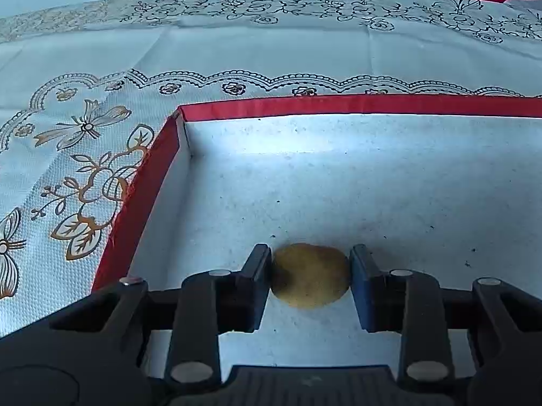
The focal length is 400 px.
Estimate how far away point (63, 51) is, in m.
0.368
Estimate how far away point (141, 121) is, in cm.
26.4
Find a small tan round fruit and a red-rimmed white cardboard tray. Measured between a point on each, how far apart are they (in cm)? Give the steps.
Small tan round fruit: pixel (309, 274), depth ≈ 14.0 cm
Red-rimmed white cardboard tray: pixel (459, 189), depth ≈ 20.8 cm
Offset in the image plane ≈ 8.5 cm
Depth offset = 20.8 - 14.0 = 6.8 cm
Distance = sqrt(offset in the image plane^2 + depth offset^2) = sqrt(8.5^2 + 6.8^2) = 10.9 cm
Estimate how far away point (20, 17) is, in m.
0.505
